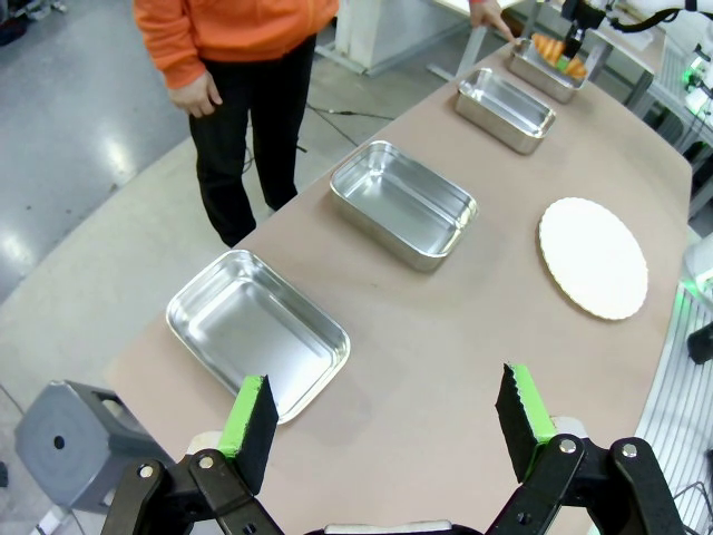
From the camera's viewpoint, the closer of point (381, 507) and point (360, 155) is point (381, 507).
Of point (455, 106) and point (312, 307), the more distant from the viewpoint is point (455, 106).
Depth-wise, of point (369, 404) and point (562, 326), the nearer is point (369, 404).
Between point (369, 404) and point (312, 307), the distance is 12.8 cm.
